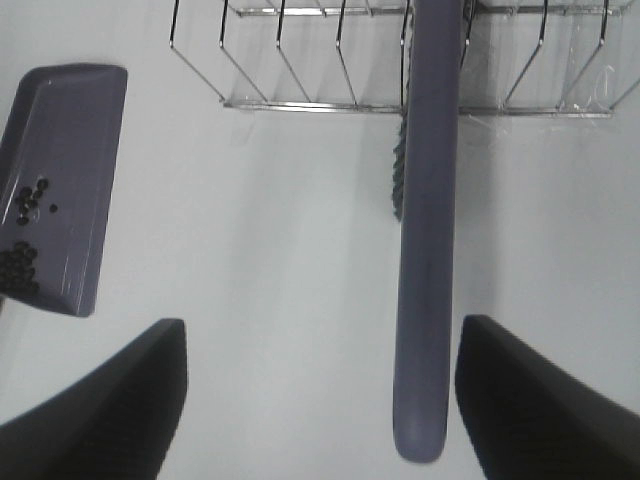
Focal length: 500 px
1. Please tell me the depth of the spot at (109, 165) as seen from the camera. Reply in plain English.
44.2 centimeters from the camera.
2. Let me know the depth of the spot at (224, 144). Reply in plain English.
42.5 centimeters.
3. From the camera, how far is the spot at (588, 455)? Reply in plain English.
Approximately 6.8 centimeters.
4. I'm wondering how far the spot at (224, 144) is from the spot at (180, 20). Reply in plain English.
The distance is about 11.8 centimeters.
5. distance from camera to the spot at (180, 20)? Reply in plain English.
44.0 centimeters.
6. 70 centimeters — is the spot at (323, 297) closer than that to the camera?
Yes.
